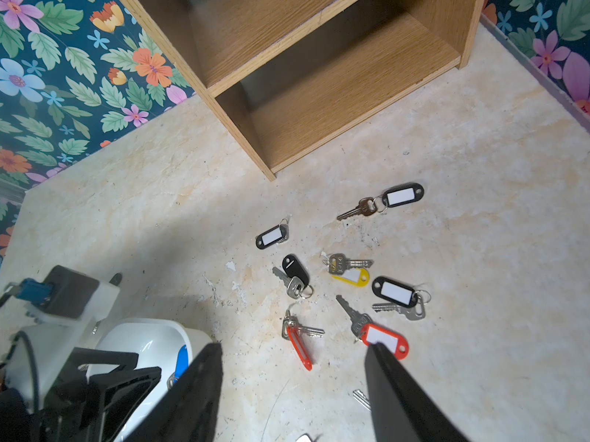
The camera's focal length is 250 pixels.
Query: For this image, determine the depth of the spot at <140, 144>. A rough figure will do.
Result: 57 centimeters
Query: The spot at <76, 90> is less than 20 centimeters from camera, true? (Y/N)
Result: N
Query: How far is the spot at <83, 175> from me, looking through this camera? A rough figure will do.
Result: 61 centimeters
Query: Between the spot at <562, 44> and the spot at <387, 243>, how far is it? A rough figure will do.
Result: 31 centimeters
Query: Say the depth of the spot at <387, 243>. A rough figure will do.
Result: 30 centimeters
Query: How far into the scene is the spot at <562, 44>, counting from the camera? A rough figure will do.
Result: 31 centimeters
